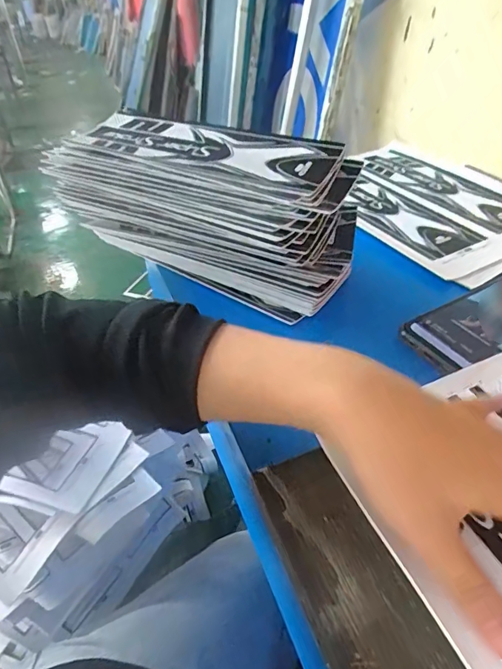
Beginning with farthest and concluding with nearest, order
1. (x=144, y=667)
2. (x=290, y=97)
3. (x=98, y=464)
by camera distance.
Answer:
(x=290, y=97)
(x=98, y=464)
(x=144, y=667)

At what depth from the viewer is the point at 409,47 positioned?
1413mm

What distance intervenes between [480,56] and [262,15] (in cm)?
104.6

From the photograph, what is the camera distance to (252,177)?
391mm

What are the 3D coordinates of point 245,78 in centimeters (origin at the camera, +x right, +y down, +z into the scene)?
(-2.4, -106.8, 190.2)

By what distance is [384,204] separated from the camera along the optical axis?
23.09 inches

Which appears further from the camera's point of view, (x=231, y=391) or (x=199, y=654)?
(x=199, y=654)

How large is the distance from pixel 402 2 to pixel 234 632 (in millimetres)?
1679

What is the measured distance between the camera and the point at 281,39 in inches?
76.08

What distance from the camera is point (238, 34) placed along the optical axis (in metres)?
1.825

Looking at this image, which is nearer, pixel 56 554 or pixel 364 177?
pixel 56 554

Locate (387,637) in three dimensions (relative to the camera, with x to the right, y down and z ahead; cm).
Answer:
(6.4, 14.1, 21.3)

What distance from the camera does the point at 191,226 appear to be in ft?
1.407

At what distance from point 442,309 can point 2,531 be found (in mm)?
550

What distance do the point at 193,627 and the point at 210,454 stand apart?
1.133ft

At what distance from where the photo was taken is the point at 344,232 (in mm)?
462

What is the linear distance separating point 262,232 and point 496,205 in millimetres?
376

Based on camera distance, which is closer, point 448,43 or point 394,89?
point 448,43

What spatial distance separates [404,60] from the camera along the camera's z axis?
1.447 meters

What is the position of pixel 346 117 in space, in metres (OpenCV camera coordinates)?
(0.343, -0.779, 1.641)

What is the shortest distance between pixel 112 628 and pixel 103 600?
0.130m

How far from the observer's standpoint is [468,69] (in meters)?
1.172

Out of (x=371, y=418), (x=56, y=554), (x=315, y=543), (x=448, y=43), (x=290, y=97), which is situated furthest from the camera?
(x=290, y=97)
